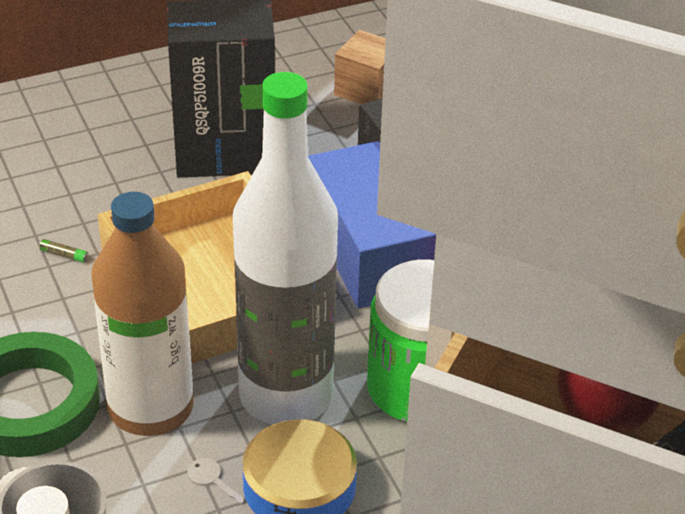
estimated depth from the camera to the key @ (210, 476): 114.1 cm
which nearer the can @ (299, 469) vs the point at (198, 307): The can @ (299, 469)
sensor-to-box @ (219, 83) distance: 134.1 cm
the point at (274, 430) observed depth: 113.4 cm
